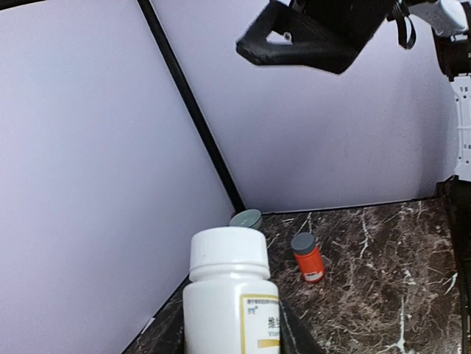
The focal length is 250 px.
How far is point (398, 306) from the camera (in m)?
0.353
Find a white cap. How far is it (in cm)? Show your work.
Pixel: (228, 245)
Opposite edges: (191, 249), (266, 249)
Apparent span = 266 − 191 = 75 px
True span ≈ 2.6 cm
Distance from the camera = focal length × true span ÷ apparent span = 250 × 2.6 ÷ 75 = 8.7 cm
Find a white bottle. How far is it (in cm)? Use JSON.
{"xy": [231, 310], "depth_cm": 6.6}
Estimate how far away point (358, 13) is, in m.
0.112
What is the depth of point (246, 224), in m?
0.810
